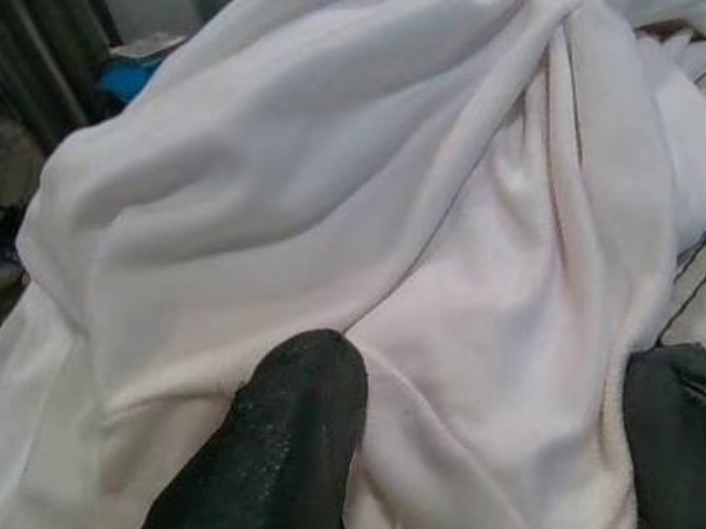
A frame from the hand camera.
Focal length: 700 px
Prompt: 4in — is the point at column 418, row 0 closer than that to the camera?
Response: no

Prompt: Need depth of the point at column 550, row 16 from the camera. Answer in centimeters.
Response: 14.0cm

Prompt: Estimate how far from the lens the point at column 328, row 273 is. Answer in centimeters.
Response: 12.8cm

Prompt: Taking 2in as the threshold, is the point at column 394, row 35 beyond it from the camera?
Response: yes

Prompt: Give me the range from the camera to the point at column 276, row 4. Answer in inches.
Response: 6.1in

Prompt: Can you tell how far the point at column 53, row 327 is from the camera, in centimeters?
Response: 15.9cm

